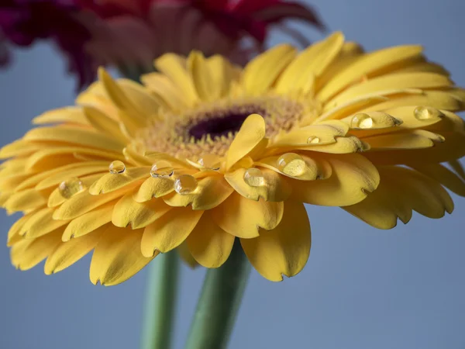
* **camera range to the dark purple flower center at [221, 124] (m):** 0.199
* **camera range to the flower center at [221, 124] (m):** 0.199
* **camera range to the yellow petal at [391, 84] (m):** 0.172
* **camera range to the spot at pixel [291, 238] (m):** 0.149
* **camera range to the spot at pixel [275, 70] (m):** 0.210
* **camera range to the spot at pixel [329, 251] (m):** 0.223
